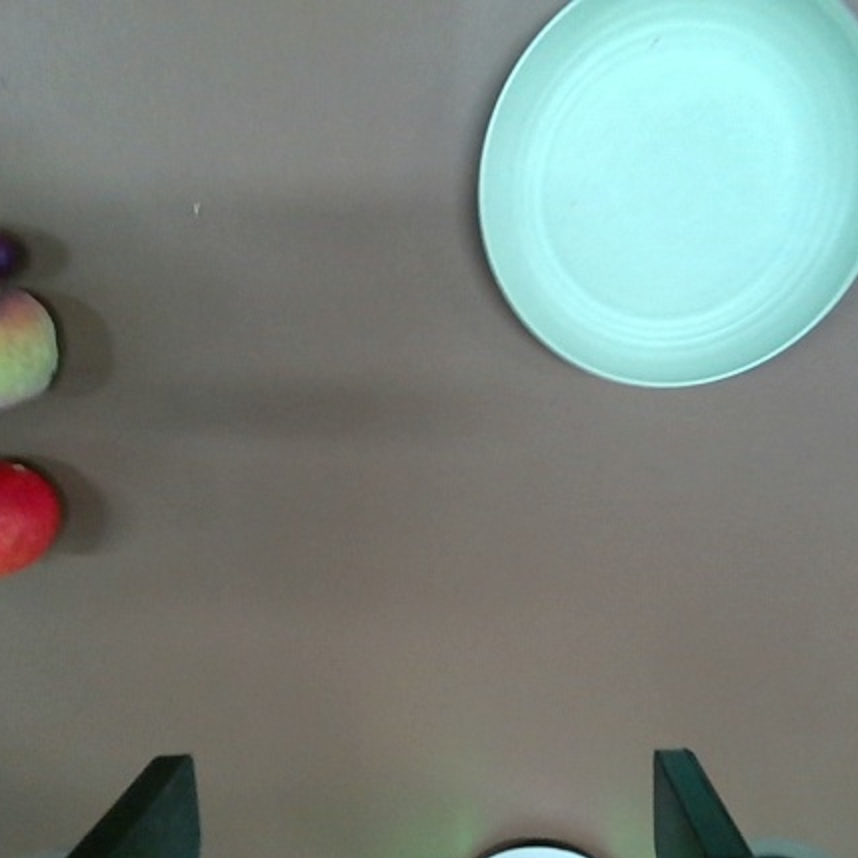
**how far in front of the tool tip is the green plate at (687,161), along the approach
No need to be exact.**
29 centimeters.

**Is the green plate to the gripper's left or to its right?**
Right.

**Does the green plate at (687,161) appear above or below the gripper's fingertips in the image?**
Above.

